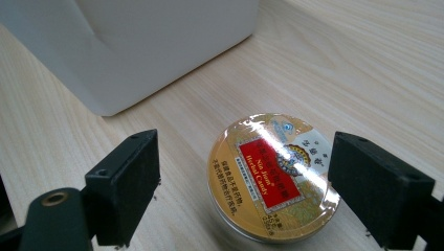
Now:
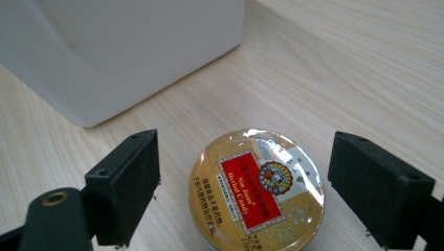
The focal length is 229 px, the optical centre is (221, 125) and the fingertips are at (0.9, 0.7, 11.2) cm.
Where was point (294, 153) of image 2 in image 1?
[311, 136]
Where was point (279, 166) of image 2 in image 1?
[296, 149]
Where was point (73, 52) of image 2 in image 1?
[100, 41]
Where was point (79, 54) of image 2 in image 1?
[105, 44]
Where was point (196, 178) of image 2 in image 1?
[215, 160]
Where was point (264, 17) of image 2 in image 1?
[275, 7]
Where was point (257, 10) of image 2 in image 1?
[268, 1]
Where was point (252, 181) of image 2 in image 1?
[271, 164]
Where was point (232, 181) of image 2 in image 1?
[251, 163]
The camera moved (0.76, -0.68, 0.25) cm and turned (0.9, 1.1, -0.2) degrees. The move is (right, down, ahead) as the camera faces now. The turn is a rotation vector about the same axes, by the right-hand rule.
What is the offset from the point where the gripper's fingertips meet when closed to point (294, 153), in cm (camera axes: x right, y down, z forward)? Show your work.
Same point in image 1: (311, 136)
Lens distortion: small
With the camera's turn undone = (311, 136) rotated by (-0.9, -1.1, 0.2) degrees = (306, 140)
Disparity in y = 140 − 153 = -13 px
Pixels from centre = 140 − 125 = 15 px
Depth = (focal length × move down − pixels from centre × move ahead) ÷ disparity = (229 × (-0.68) − 15 × 0.25) ÷ (-13) = (-155.72 − 3.75) ÷ (-13) = -159.47 ÷ (-13) = 12.3 cm
Right of the camera = (x − centre x) × depth ÷ focal length = (294 − 221) × 12.3 ÷ 229 = 3.9 cm
Down from the camera = (y − centre y) × depth ÷ focal length = (153 − 125) × 12.3 ÷ 229 = 1.5 cm
From the fingertips = (right, down, depth) − fingertips = (3.9, 1.5, 12.3) − (0.9, 0.7, 11.2) = (3.0, 0.8, 1.1) cm
Between the fingers? maybe
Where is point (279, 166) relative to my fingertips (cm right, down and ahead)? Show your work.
Same point in image 1: (296, 149)
Lens distortion: small
With the camera's turn undone = (296, 149) rotated by (-0.9, -1.1, 0.2) degrees = (291, 153)
Disparity in y = 153 − 166 = -13 px
Pixels from centre = 153 − 125 = 28 px
Depth = (focal length × move down − pixels from centre × move ahead) ÷ disparity = (229 × (-0.68) − 28 × 0.25) ÷ (-13) = (-155.72 − 7) ÷ (-13) = -162.72 ÷ (-13) = 12.5 cm
Right of the camera = (x − centre x) × depth ÷ focal length = (279 − 221) × 12.5 ÷ 229 = 3.2 cm
Down from the camera = (y − centre y) × depth ÷ focal length = (166 − 125) × 12.5 ÷ 229 = 2.2 cm
From the fingertips = (right, down, depth) − fingertips = (3.2, 2.2, 12.5) − (0.9, 0.7, 11.2) = (2.3, 1.5, 1.3) cm
Between the fingers? no
